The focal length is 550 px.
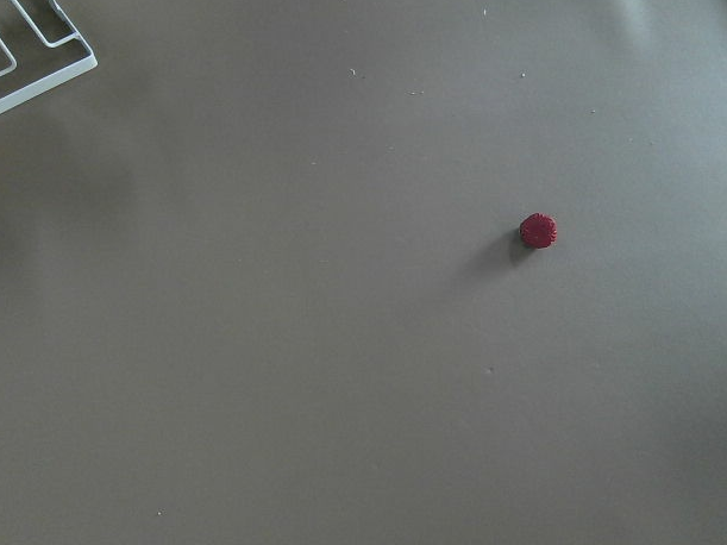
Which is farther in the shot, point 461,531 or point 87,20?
point 87,20

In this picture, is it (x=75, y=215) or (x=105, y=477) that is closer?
(x=105, y=477)

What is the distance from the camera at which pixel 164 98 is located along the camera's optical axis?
0.482 metres

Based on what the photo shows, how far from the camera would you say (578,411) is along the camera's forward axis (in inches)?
18.47

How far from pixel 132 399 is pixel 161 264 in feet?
0.345

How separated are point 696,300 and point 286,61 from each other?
44.7 cm

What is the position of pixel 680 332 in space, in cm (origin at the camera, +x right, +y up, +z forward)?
(29.2, -5.5, 50.8)

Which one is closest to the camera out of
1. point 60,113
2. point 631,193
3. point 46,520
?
point 46,520

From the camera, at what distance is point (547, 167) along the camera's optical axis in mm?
533

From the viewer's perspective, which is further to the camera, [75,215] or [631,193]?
[631,193]

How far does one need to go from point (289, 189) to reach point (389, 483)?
0.834ft

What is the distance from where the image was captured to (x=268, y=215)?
0.469m

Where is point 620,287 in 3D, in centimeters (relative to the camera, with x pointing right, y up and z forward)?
(23.7, -1.4, 51.0)

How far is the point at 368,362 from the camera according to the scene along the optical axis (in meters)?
0.448

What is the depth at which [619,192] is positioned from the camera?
540mm

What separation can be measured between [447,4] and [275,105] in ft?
0.720

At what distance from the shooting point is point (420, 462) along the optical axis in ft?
1.424

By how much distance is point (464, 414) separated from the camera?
0.451 meters

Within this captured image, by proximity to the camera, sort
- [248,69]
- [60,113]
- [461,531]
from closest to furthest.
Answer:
[461,531] < [60,113] < [248,69]

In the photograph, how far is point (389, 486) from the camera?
1.394 feet

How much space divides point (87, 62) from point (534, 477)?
50.7cm

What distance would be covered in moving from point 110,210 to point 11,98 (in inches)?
4.85

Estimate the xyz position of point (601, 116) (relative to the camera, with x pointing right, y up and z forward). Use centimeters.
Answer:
(24.3, 16.0, 56.3)
